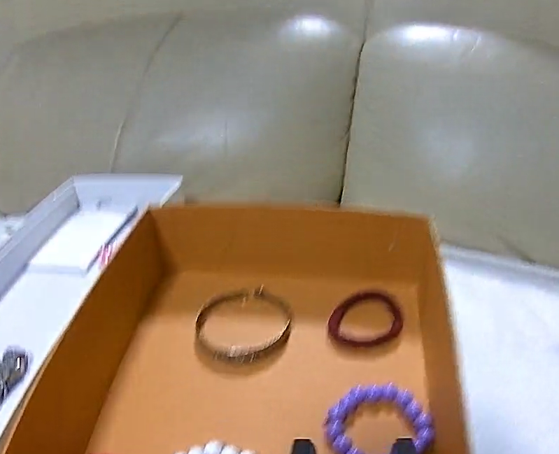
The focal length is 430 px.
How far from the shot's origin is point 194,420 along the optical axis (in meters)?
0.214

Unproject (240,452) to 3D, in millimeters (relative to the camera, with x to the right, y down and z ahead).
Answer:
(-22, 107, 187)

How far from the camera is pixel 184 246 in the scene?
317 millimetres

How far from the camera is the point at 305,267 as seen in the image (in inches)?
12.22

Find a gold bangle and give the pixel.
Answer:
(245, 327)

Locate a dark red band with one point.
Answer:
[364, 319]

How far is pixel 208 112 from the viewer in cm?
44.4

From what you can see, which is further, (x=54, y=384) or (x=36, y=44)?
(x=36, y=44)

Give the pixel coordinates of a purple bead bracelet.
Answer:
[378, 427]

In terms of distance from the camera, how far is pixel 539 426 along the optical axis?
0.652 ft

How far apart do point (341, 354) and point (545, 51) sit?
420 millimetres

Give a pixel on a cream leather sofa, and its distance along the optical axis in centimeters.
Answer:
(350, 108), 45.2 centimeters

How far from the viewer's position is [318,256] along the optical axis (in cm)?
30.5

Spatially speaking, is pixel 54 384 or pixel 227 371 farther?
pixel 227 371

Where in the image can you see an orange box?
(439,352)

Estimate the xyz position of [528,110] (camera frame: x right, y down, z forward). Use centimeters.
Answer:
(24.0, -13.4, 37.5)

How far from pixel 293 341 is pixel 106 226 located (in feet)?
0.774

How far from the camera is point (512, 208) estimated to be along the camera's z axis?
36.7 centimetres

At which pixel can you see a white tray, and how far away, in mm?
[0, 274], 321 mm

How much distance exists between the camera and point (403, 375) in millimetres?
234

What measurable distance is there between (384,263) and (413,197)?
132 mm
